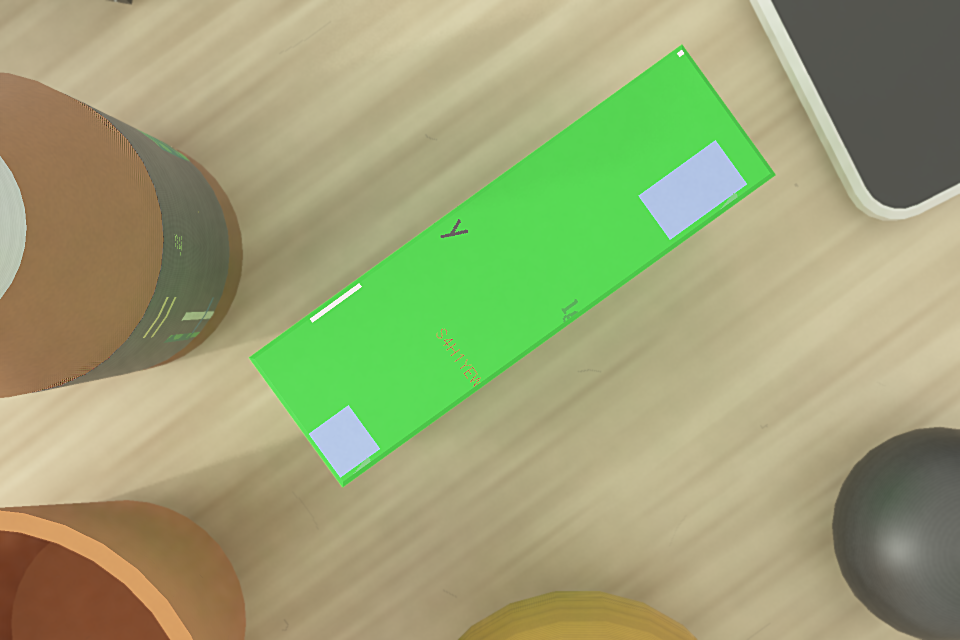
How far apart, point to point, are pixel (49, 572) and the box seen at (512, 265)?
13.4 cm.
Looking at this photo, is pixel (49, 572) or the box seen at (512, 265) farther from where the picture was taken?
Pixel (49, 572).
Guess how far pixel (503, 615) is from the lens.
24.2 cm.
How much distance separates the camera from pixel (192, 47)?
27.4 cm.
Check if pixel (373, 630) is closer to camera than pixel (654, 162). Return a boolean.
False
